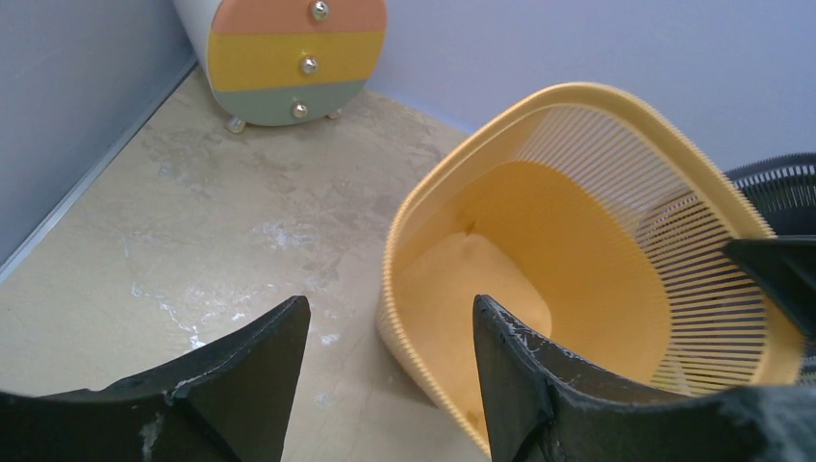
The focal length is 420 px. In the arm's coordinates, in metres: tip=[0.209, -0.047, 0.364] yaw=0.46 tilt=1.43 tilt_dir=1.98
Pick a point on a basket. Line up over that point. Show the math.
Basket: at (577, 250)
Spot straight below the gripper: (288, 435)
Offset right in the image ≈ 0.236 m
Offset up in the image ≈ 0.153 m
Image right, in the arm's axes = (cos(yaw), sin(yaw)) = (cos(0.46), sin(0.46)) = (0.896, 0.444)
Image up, in the arm's axes = (-sin(yaw), cos(yaw)) = (-0.444, 0.896)
Move = offset right · image right + offset up · image up = 0.236 · (0.896, 0.444) + 0.153 · (-0.444, 0.896) = (0.144, 0.242) m
Goal = tip + move = (0.209, -0.047) + (0.144, 0.242) = (0.353, 0.195) m
Distance to move = √(0.144² + 0.242²) = 0.282 m
Lined up already (within 0.02 m)? 0.282 ≥ 0.02, so no
